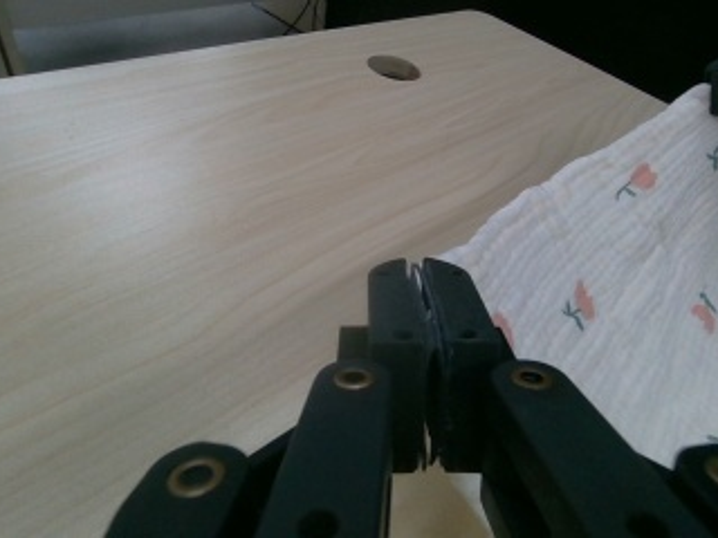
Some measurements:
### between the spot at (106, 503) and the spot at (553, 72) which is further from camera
The spot at (553, 72).

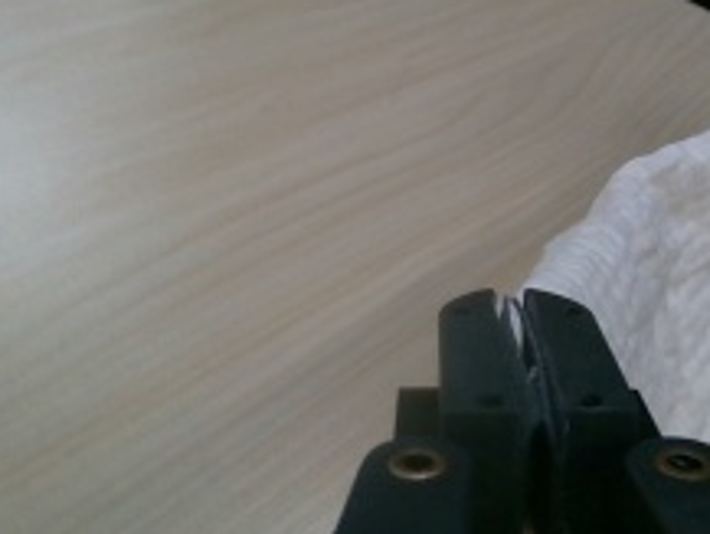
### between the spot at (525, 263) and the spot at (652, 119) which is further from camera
The spot at (652, 119).

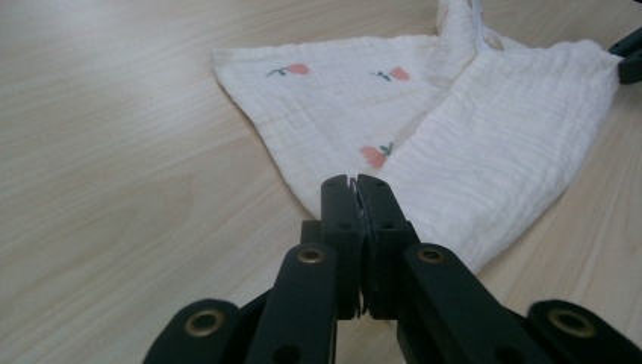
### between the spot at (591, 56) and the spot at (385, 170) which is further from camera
The spot at (591, 56).

